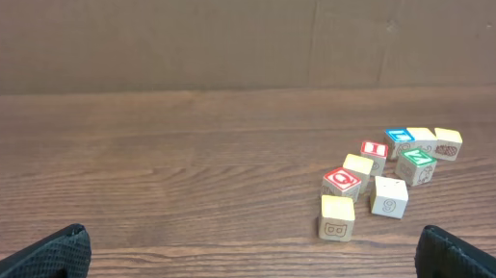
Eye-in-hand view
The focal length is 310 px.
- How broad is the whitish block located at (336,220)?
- roughly 0.031 metres
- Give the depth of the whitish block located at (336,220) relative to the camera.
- Its depth is about 0.288 metres.
